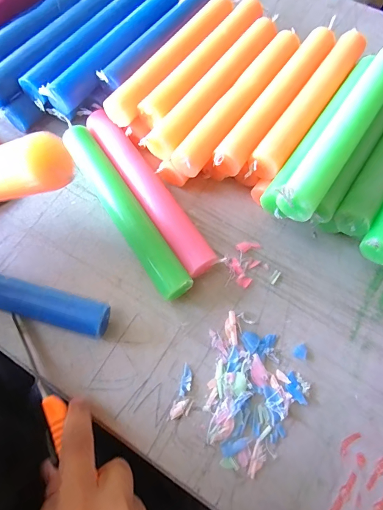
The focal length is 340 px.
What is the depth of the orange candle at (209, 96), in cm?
34.3
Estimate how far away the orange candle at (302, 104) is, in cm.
33.9
